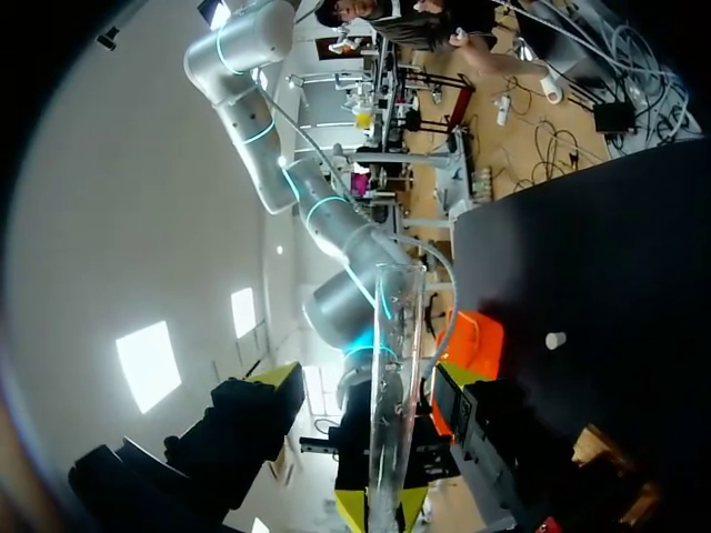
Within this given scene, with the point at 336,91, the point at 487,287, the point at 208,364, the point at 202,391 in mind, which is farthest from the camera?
the point at 336,91

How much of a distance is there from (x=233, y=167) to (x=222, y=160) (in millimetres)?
298

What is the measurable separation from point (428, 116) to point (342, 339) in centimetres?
364.2

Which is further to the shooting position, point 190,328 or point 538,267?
point 190,328

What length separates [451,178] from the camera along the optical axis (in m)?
2.04

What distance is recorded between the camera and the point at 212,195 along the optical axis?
2.15 meters

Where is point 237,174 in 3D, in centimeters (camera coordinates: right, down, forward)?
(-179.0, -142.6, 266.7)

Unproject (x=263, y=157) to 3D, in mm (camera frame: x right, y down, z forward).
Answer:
(-227, -266, 433)

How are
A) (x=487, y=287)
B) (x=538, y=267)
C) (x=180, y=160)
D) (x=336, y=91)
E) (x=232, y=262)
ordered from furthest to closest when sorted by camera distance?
(x=336, y=91) > (x=232, y=262) > (x=180, y=160) > (x=487, y=287) > (x=538, y=267)

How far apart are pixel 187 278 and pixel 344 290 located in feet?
7.25

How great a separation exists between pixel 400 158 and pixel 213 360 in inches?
113.97

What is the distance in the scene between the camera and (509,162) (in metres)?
1.26

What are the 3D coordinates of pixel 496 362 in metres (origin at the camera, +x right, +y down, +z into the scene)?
(0.243, 0.159, 0.379)

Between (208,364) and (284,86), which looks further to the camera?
(284,86)

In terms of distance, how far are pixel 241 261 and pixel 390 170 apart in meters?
3.15

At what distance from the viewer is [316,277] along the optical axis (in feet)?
17.13

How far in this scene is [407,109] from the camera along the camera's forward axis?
340.4 centimetres

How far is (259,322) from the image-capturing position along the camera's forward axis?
3.44m

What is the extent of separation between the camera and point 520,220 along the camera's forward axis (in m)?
0.33

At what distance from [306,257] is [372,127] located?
3.21m

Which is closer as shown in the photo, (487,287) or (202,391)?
(487,287)

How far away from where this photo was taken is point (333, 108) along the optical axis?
4.85 metres

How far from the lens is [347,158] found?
1.95 metres
